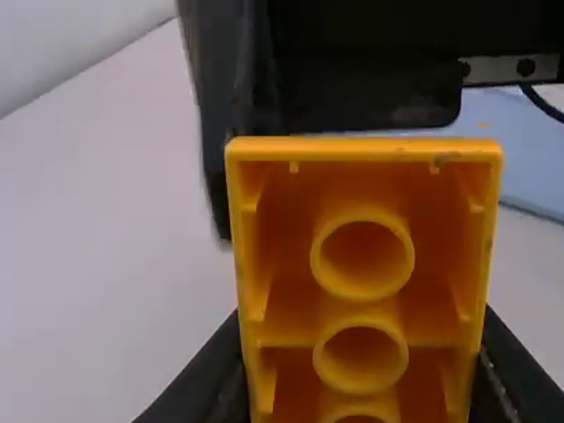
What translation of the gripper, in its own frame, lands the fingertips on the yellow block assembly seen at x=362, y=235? right: 0.0 cm, up: 2.7 cm, back: 0.9 cm
